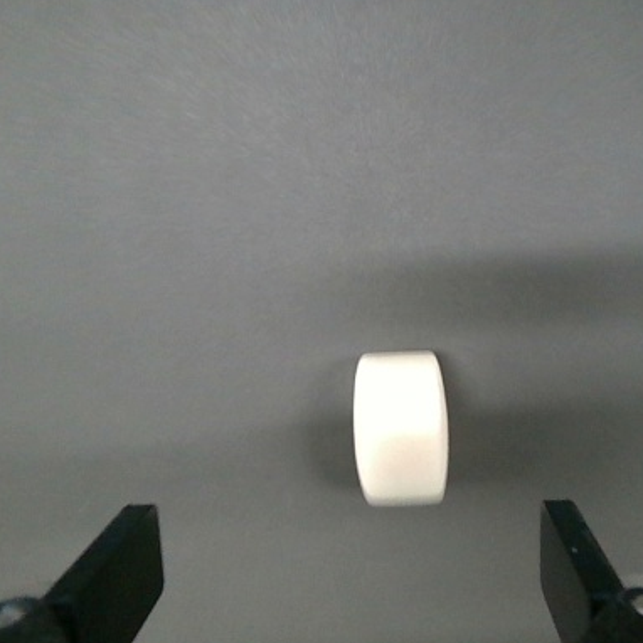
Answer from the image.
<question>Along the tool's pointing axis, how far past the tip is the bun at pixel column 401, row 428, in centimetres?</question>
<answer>approximately 8.9 centimetres</answer>
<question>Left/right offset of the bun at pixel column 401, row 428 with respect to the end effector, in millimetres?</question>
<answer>right: 13 millimetres</answer>
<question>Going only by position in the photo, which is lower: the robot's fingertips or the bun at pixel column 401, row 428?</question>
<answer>the robot's fingertips</answer>
